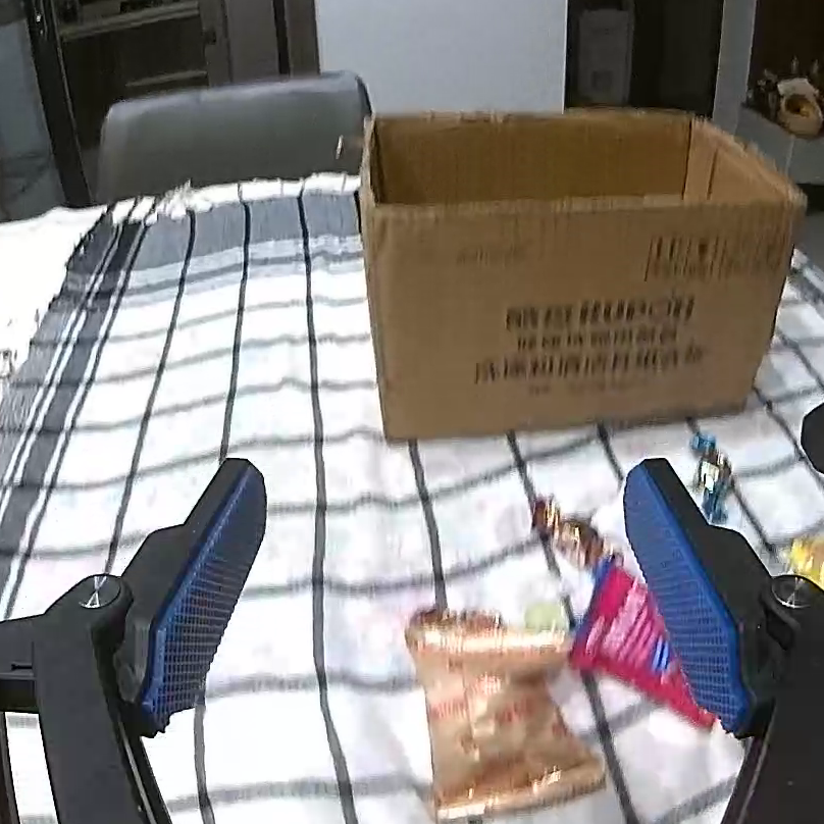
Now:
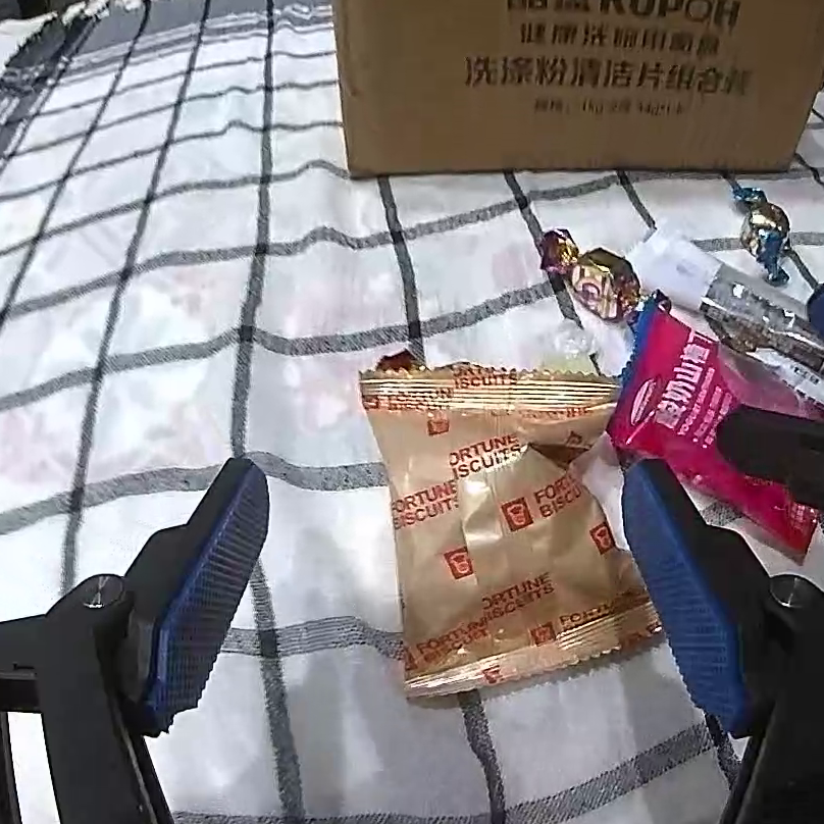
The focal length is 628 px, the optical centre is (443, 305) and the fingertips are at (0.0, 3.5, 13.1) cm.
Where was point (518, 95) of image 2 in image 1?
[516, 384]
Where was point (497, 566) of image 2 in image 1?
[492, 746]
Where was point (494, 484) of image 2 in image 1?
[490, 700]
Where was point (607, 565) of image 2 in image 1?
[563, 743]
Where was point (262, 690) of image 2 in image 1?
[342, 818]
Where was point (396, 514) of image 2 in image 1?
[428, 714]
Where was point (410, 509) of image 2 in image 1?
[437, 712]
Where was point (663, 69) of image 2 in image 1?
[631, 356]
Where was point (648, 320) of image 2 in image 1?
[603, 575]
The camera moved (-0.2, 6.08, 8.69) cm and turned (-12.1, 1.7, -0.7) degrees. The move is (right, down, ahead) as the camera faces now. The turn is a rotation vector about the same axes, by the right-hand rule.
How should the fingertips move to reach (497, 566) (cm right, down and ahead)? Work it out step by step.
Match in image 1: (492, 746)
Lens distortion: too large to triangulate
Depth by eye ≈ 13.2 cm
Right of the camera ≈ 1.2 cm
Down from the camera ≈ 5.8 cm
From the fingertips = (right, down, depth) − fingertips = (1.2, 5.8, 13.2) − (0.0, 3.5, 13.1) = (1.2, 2.3, 0.1) cm
Between the fingers? no
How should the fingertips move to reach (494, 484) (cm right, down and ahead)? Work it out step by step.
Match in image 1: (490, 700)
Lens distortion: too large to triangulate
Depth by eye ≈ 13.7 cm
Right of the camera = (x − centre x) × depth ÷ focal length = (494 − 443) × 13.7 ÷ 628 = 1.1 cm
Down from the camera = (y − centre y) × depth ÷ focal length = (484 − 305) × 13.7 ÷ 628 = 3.9 cm
From the fingertips = (right, down, depth) − fingertips = (1.1, 3.9, 13.7) − (0.0, 3.5, 13.1) = (1.1, 0.4, 0.6) cm
Between the fingers? yes
